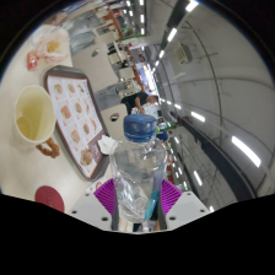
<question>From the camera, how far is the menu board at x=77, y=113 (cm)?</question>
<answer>approximately 33.7 cm</answer>
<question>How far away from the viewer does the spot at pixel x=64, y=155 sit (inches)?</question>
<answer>approximately 9.6 in</answer>
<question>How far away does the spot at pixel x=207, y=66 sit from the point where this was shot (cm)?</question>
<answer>approximately 238.7 cm</answer>
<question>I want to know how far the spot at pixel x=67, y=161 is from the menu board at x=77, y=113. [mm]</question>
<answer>approximately 177 mm</answer>
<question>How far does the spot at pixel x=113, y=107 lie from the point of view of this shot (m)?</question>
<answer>approximately 0.605 m</answer>
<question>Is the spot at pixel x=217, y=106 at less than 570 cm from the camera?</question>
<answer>yep</answer>
